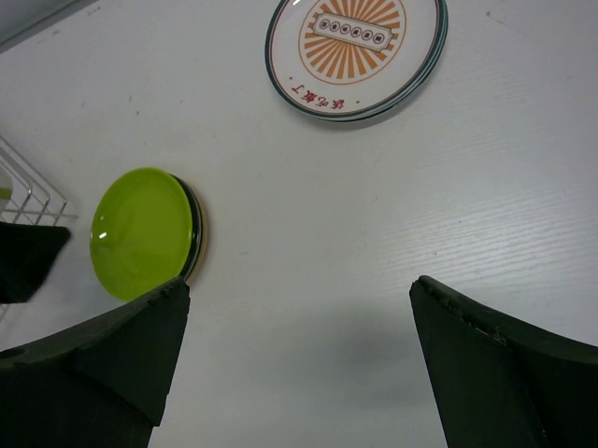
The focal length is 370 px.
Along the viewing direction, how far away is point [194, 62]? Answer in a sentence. The z-distance from the camera to point [194, 62] is 45.9 cm.
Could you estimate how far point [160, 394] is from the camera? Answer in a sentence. Point [160, 394] lies at roughly 11.7 cm from the camera.
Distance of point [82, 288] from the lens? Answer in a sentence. The distance between the lens and point [82, 288] is 47.8 cm.
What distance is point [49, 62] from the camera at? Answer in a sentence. The distance from the camera to point [49, 62] is 56.1 cm.
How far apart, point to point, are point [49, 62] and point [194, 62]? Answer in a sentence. Between point [49, 62] and point [194, 62], the distance is 27.9 cm.
